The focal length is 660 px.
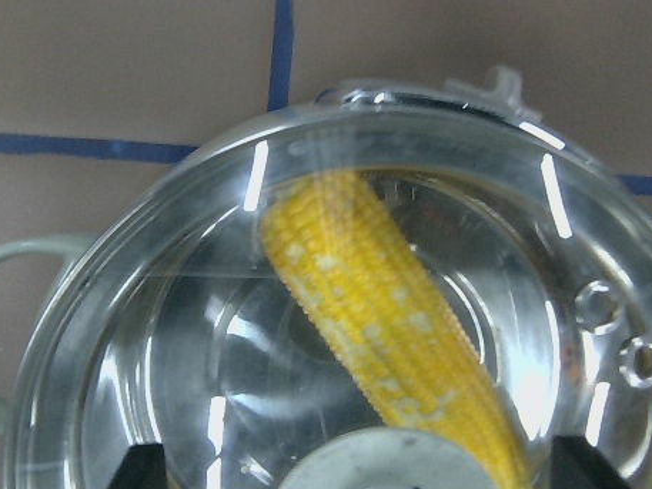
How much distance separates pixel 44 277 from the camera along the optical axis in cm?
33.6

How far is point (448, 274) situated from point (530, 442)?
78 mm

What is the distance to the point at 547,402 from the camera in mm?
309

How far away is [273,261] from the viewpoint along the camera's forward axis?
0.256 meters

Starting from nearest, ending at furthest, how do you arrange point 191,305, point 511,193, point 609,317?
point 511,193 < point 609,317 < point 191,305

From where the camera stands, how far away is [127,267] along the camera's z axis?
21.0cm

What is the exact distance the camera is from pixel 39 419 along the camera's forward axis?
215 mm

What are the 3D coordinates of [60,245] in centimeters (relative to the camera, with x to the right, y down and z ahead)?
(-8.6, 0.0, 21.2)

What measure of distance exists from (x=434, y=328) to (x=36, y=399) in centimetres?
14.1

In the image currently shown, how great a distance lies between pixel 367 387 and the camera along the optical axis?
0.860ft

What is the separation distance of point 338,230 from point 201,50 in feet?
0.446

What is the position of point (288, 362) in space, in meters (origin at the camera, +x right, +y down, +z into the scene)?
(-0.017, 0.055, 0.312)

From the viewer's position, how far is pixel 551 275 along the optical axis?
0.277 m

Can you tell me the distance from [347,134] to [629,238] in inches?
3.81

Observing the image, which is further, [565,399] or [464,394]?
[565,399]

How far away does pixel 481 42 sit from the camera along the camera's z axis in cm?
32.5

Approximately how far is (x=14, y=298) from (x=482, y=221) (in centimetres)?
23.6

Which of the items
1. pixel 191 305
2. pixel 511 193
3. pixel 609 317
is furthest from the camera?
pixel 191 305

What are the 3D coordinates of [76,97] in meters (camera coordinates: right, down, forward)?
(-0.123, -0.072, 0.321)

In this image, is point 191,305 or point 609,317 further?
point 191,305

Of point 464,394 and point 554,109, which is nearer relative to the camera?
point 464,394

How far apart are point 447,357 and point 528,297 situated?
0.064 meters

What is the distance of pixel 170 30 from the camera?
0.317 m
